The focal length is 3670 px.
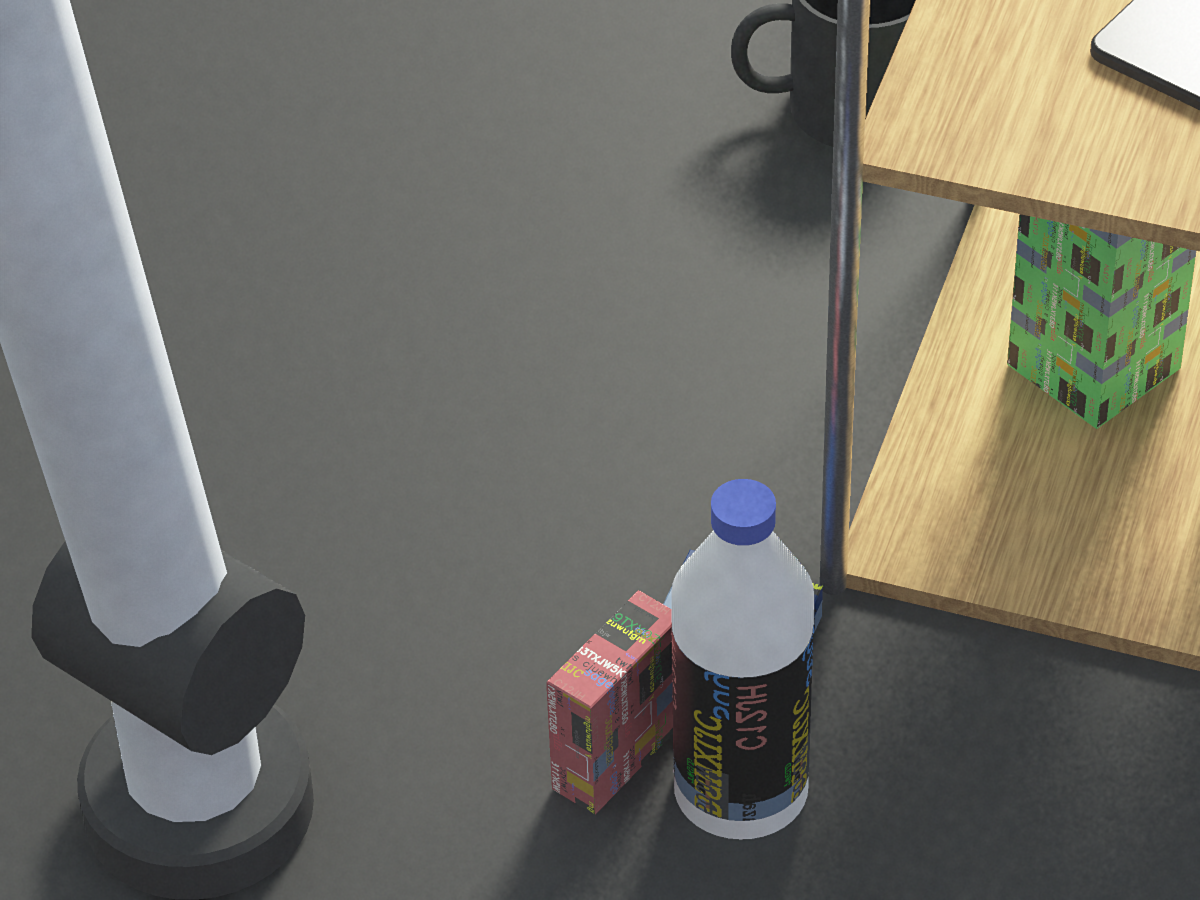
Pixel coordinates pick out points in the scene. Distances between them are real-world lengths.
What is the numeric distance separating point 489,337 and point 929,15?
0.391 meters

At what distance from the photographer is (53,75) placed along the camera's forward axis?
1423mm

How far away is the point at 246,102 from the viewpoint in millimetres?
2216

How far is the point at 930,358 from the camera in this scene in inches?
80.29

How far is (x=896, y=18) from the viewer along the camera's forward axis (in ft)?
7.203

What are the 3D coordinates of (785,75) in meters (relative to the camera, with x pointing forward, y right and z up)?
(2.180, 0.110, 0.222)

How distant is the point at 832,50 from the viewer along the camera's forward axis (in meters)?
2.123

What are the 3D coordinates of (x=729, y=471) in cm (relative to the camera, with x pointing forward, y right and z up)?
(200.0, 7.1, -1.2)

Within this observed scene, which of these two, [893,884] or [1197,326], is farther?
[1197,326]

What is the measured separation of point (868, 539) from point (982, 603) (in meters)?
0.073

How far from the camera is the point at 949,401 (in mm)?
2017

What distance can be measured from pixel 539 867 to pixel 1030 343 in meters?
0.418

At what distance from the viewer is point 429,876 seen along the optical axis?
1819 mm

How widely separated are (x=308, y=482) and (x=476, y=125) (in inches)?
11.82

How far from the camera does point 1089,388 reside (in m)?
1.984

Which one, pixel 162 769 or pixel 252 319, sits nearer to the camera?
pixel 162 769

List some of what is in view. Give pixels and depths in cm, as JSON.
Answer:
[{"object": "box", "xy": [612, 704], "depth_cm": 179.8}]

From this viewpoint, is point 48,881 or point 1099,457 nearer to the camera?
point 48,881
